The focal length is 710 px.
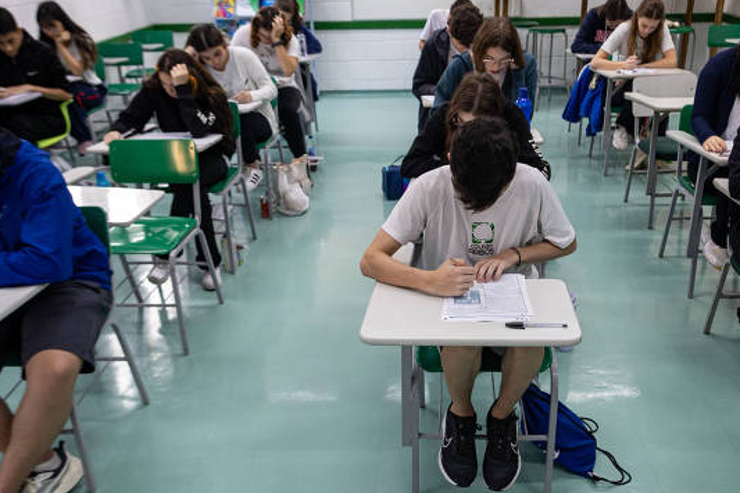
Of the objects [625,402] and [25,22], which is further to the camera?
[25,22]

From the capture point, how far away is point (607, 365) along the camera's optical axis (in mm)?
2765

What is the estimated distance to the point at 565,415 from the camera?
218 centimetres

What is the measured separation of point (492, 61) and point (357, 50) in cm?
509

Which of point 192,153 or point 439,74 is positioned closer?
point 192,153

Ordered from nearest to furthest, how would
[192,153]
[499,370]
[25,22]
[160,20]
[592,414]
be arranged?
1. [499,370]
2. [592,414]
3. [192,153]
4. [25,22]
5. [160,20]

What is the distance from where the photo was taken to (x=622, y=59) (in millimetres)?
5264

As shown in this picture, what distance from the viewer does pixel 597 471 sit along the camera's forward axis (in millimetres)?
2170

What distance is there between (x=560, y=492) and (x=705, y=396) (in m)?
0.82

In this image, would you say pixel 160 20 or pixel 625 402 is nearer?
pixel 625 402

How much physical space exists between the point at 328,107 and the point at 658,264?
4933 mm

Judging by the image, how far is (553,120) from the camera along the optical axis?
274 inches

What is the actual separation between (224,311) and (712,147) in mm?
2306

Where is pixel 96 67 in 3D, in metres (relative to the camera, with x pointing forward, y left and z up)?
(6.05, 2.25, 1.47)

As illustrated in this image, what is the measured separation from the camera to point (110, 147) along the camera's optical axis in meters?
3.23

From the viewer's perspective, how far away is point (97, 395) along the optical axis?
9.03 ft

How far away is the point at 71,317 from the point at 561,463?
1.55m

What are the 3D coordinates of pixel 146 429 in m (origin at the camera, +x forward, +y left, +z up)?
(2.52, 0.79, -0.65)

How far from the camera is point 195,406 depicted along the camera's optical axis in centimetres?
265

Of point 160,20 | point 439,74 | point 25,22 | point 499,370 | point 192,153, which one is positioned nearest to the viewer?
point 499,370

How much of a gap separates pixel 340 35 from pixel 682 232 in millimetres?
5294

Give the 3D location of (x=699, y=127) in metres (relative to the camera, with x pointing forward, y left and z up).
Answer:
(3.20, -1.50, 0.54)

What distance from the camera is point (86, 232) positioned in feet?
7.33
